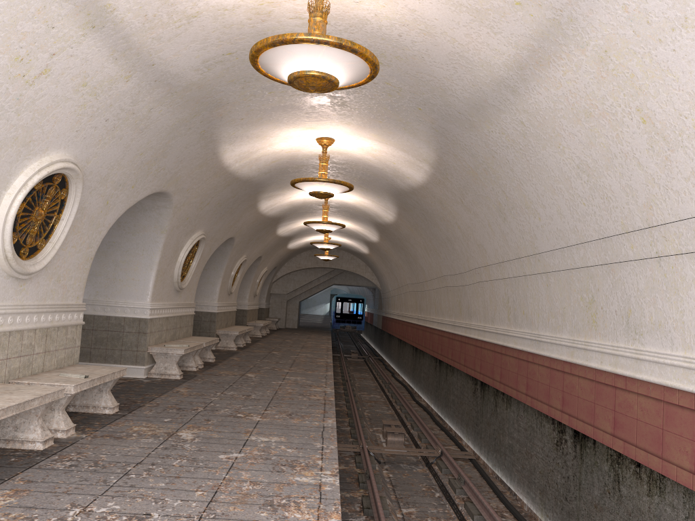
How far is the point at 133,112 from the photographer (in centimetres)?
609

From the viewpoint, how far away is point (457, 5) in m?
4.71

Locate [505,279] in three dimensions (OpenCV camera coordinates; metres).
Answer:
(2.29, 0.28, 8.72)

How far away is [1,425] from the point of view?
206 inches

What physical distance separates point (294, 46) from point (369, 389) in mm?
15346

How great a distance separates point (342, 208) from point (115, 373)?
10.2m

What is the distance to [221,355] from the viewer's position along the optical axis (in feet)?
47.5

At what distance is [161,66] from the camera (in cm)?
565

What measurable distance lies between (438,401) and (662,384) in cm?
985

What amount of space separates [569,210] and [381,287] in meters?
22.4

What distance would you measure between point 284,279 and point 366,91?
74.5ft

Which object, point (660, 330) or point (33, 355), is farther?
point (33, 355)

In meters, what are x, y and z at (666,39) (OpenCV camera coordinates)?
(1.88, -1.31, 3.55)

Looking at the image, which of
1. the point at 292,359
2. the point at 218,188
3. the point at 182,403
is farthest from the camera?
the point at 292,359

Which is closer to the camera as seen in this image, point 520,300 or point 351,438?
point 520,300

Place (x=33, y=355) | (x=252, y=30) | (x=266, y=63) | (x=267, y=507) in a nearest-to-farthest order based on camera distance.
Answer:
(x=267, y=507)
(x=266, y=63)
(x=252, y=30)
(x=33, y=355)

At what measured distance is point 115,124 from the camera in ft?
19.8

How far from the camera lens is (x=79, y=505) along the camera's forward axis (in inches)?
156

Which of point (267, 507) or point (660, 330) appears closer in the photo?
point (267, 507)

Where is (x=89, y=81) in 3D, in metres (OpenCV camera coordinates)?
(-2.19, -1.52, 5.11)

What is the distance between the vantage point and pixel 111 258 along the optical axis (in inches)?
390

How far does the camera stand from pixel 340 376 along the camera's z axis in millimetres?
20172

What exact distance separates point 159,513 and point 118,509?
0.88ft
